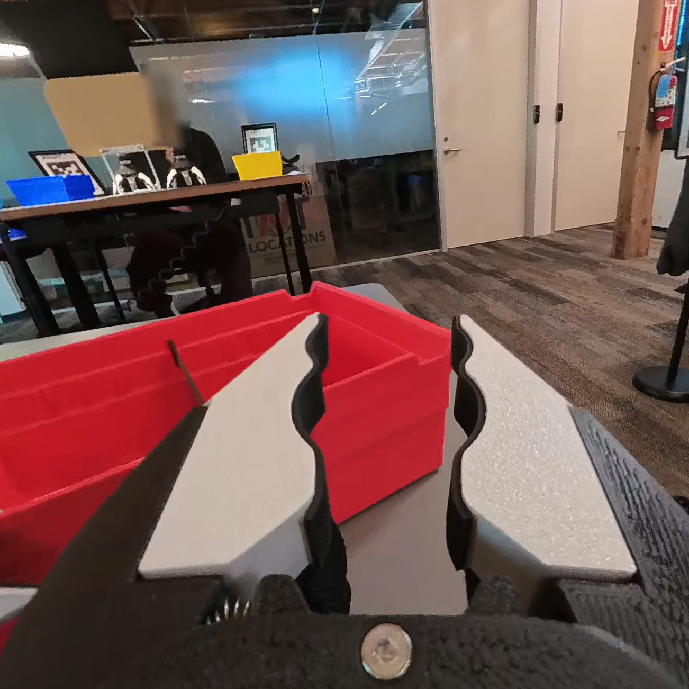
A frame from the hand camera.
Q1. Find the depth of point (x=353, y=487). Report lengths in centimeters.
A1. About 25.8 centimeters

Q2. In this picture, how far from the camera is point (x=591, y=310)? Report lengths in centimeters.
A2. About 225.8 centimeters

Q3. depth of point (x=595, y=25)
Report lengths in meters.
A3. About 3.660 meters

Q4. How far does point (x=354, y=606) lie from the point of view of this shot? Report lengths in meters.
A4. About 0.216 meters

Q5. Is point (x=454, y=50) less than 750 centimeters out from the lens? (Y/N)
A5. Y

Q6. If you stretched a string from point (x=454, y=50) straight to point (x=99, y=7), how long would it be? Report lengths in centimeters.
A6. About 321.3 centimeters

